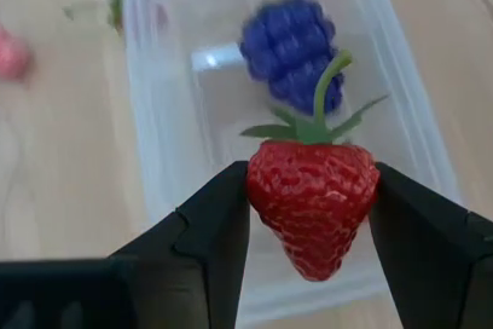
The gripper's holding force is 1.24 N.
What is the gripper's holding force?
1.24 N

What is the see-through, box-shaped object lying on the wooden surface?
A clear plastic container

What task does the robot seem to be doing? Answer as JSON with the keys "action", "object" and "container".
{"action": "moving into or out of container", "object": "toy strawberry", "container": "clear plastic container"}

From the fingertips, how would one move along the gripper's axes to arrive at the purple grape-like fruit near 285,44 (centimeters)?
Left: 0.6 cm, up: 2.4 cm, forward: 8.9 cm.

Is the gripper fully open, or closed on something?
Closed on something

